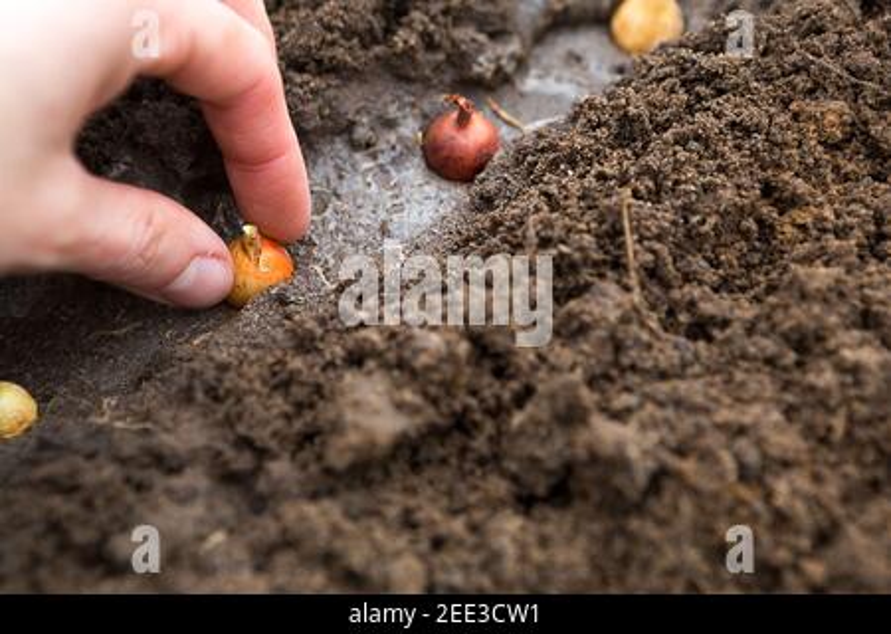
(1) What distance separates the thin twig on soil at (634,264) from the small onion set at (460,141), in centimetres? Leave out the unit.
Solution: 11.6
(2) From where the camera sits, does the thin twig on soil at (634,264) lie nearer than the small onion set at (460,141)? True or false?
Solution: True.
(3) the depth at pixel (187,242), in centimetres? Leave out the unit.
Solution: 40.4
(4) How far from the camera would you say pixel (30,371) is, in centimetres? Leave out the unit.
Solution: 43.9
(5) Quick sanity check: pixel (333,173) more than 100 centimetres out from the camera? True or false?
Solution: False.
